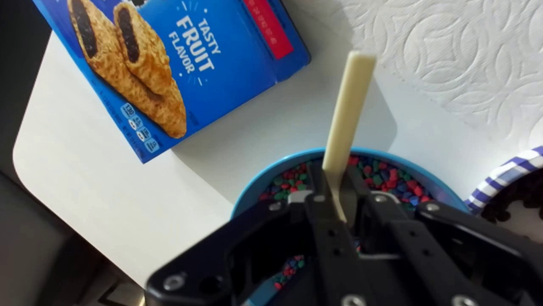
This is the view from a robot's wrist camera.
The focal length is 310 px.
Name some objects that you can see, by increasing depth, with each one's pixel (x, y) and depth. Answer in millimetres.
1. blue striped bowl: [528, 161]; 190 mm
2. blue bowl: [439, 191]; 191 mm
3. white embossed paper towel: [481, 61]; 210 mm
4. blue snack box: [164, 71]; 231 mm

